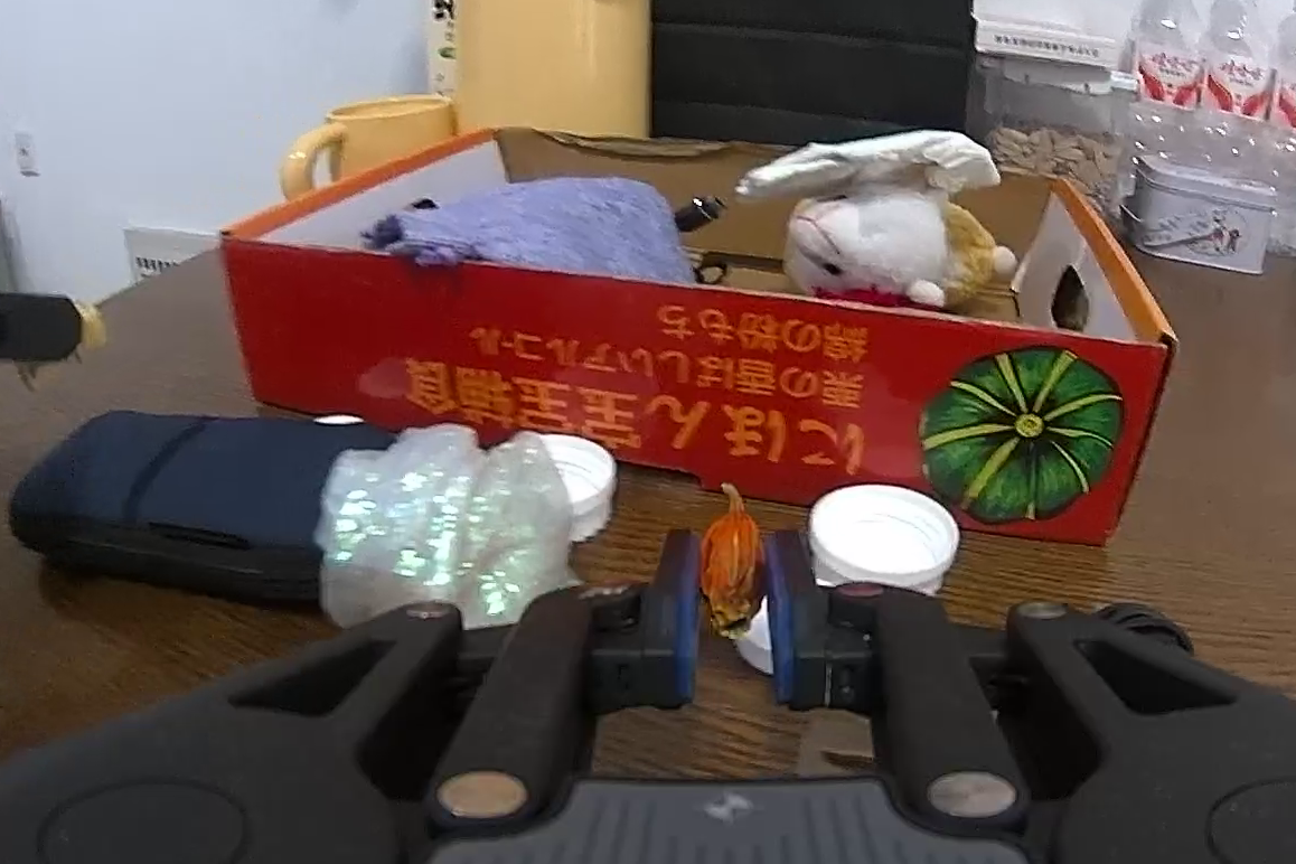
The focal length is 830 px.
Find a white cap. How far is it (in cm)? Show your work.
Location: (881, 538)
Endpoints: (807, 530), (959, 545)
Apparent span = √((959 - 807)² + (545 - 530)²) = 153 px
True span ≈ 4.2 cm
Distance from the camera = focal length × true span / apparent span = 830 × 4.2 / 153 = 22.8 cm
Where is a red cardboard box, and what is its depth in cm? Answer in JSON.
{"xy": [685, 382], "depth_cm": 24.5}
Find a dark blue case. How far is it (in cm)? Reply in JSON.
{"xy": [170, 499], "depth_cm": 18.9}
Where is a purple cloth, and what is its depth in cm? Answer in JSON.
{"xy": [551, 219], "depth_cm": 31.9}
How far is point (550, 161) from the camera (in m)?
0.47
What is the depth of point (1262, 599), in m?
0.21
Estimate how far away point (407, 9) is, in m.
0.80
